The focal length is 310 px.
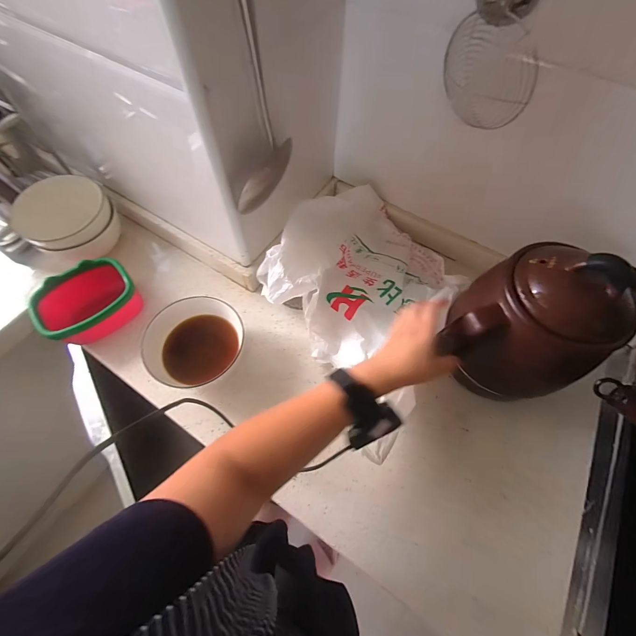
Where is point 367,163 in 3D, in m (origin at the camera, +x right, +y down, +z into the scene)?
(0.100, -0.314, 0.629)

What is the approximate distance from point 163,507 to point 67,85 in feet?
2.79

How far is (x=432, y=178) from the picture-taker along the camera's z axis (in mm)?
600

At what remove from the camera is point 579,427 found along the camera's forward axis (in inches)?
19.87

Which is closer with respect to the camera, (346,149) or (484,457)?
(484,457)

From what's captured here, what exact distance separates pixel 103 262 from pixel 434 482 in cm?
68.6

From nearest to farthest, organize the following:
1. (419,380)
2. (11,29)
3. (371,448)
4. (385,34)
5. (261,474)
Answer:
(261,474)
(419,380)
(371,448)
(385,34)
(11,29)

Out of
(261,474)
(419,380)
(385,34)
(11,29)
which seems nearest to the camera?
(261,474)

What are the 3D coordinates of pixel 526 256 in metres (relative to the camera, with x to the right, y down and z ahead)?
(0.271, -0.080, 0.401)

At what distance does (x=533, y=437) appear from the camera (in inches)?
19.45

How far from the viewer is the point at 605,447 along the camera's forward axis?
493mm

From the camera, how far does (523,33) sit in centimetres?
33.0

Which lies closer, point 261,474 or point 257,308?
point 261,474

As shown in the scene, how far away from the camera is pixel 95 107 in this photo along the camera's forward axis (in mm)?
703

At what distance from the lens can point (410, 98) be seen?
1.735 ft

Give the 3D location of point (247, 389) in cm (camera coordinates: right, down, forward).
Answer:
(-12.0, 12.2, 52.5)

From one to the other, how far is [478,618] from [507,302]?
16.15 inches

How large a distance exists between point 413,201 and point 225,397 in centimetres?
52.9

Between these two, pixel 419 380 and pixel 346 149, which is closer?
pixel 419 380

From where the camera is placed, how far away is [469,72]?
1.237ft

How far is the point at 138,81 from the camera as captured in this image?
765mm

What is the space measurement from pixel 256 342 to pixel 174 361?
0.14 metres

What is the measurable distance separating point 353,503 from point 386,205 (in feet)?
1.84
